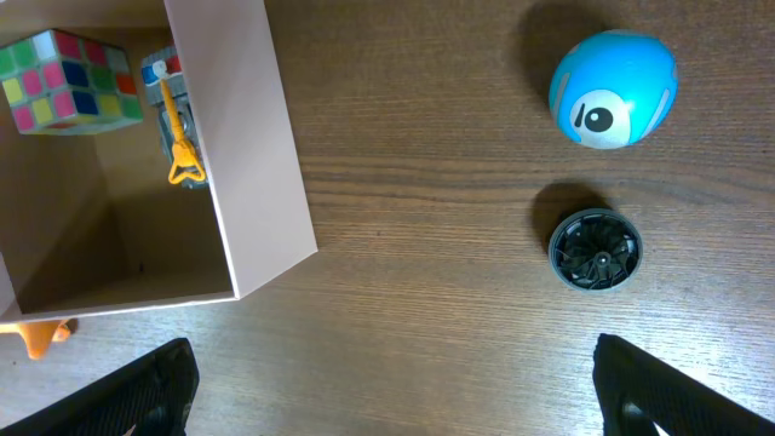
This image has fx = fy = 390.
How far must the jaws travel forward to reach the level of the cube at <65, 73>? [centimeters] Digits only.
20.2

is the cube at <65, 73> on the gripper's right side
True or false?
False.

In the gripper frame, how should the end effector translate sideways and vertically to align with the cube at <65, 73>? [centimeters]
left: 21.3; up: 5.0

